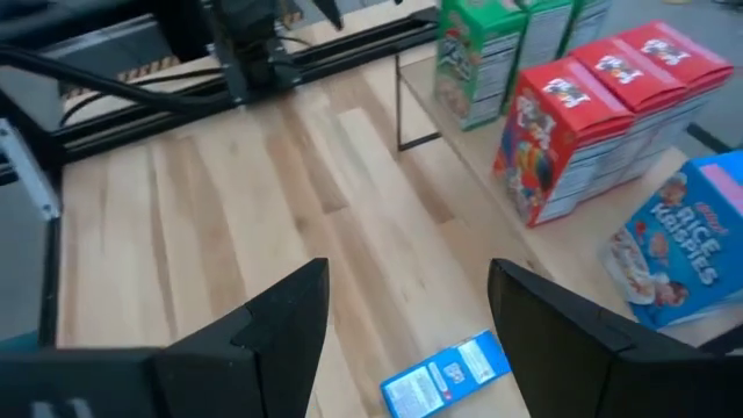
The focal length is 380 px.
* **the blue cereal box near column 671, row 254 depth along approach from the gripper tips (cm):** 12.2
* **the green box near column 592, row 24 depth along approach from the gripper tips (cm):** 30.5
* **left-right and up-down from the tool axis to the green box near column 592, row 24 (cm):** right by 20.0, up by 9.9
* **the blue cereal box near column 671, row 254 lateral displacement from the fingertips (cm):** right by 18.4
